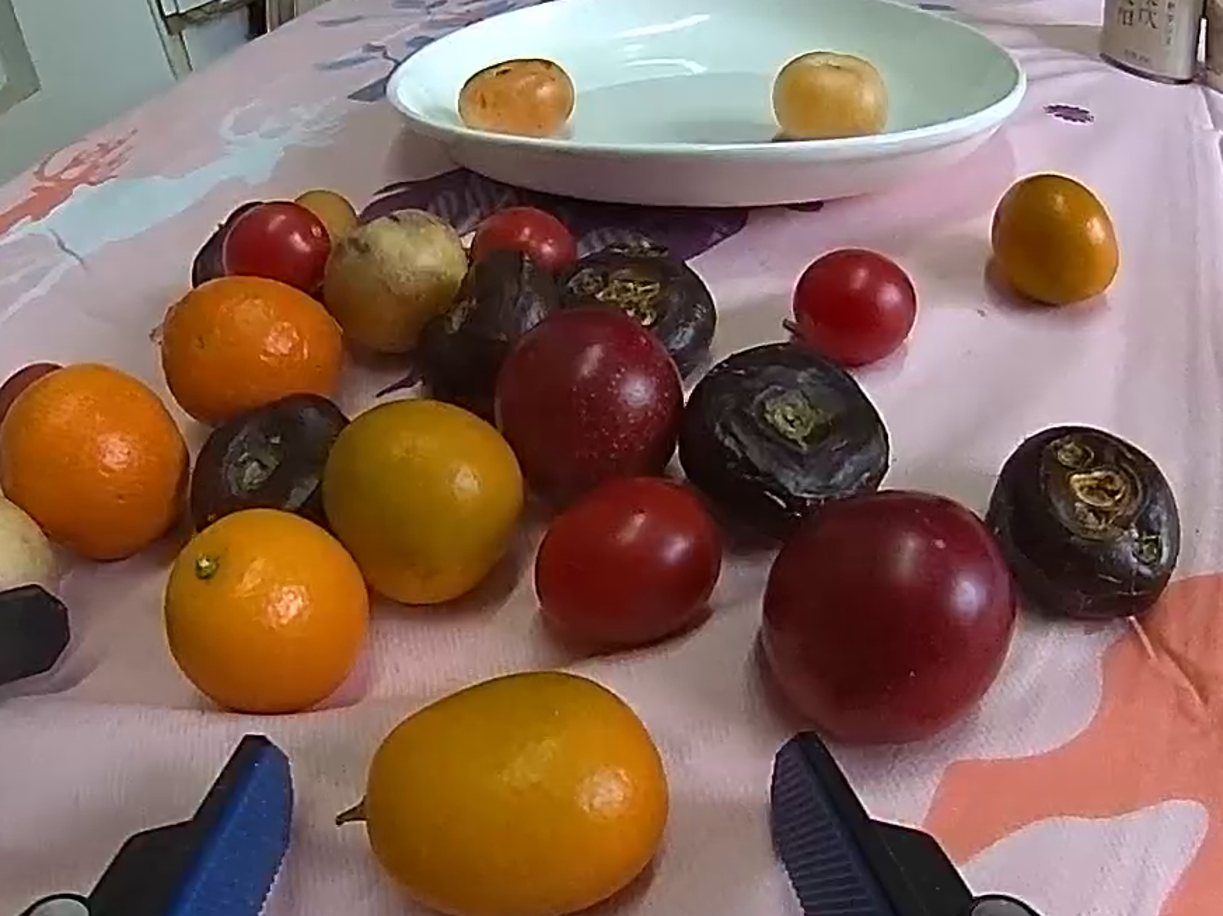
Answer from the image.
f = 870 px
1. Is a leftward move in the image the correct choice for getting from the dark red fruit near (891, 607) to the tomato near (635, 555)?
Yes.
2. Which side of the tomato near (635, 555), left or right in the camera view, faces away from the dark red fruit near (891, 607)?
Left.
